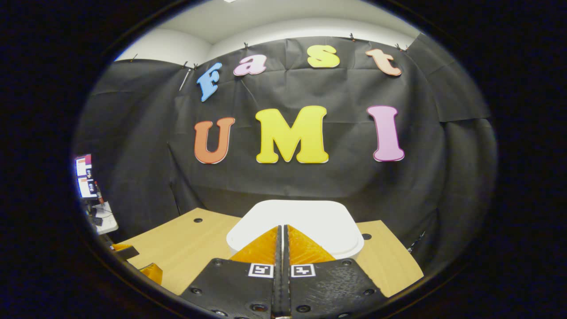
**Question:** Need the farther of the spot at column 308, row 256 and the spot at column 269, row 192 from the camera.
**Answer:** Looking at the spot at column 308, row 256 and the spot at column 269, row 192, the one further back is the spot at column 269, row 192.

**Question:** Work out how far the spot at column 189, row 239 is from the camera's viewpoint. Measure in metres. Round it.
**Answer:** The range from the camera to the spot at column 189, row 239 is 0.44 m.

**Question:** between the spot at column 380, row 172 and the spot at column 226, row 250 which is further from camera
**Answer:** Depth comparison of the spot at column 380, row 172 and the spot at column 226, row 250: the farther is the spot at column 380, row 172.

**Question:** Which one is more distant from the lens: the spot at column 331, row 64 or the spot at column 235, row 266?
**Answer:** Between the spot at column 331, row 64 and the spot at column 235, row 266, the greater distance from the camera belongs to the spot at column 331, row 64.

